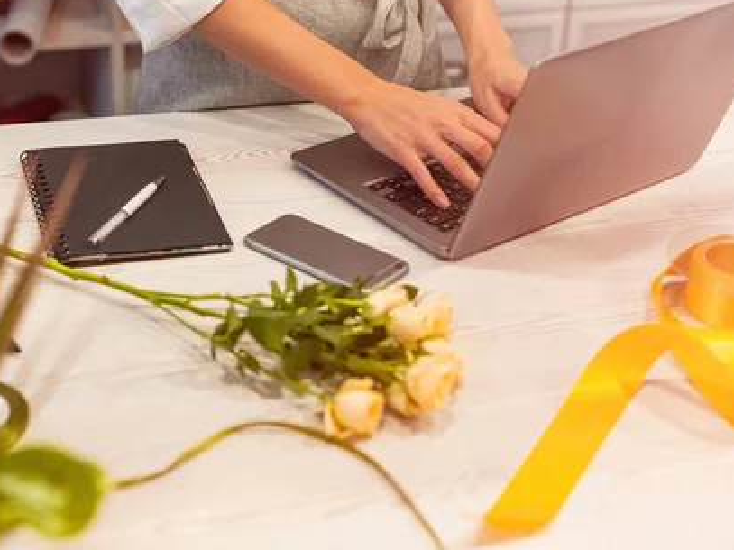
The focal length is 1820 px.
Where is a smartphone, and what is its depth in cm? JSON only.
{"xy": [325, 253], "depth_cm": 159.0}
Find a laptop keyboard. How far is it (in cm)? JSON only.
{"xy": [419, 199], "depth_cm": 167.6}
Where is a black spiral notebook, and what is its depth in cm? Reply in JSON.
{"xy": [112, 190], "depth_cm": 167.2}
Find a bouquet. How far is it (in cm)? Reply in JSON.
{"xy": [303, 339], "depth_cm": 140.4}
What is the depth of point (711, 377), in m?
1.436
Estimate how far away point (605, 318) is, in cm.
153.2
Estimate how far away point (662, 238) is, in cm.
165.5
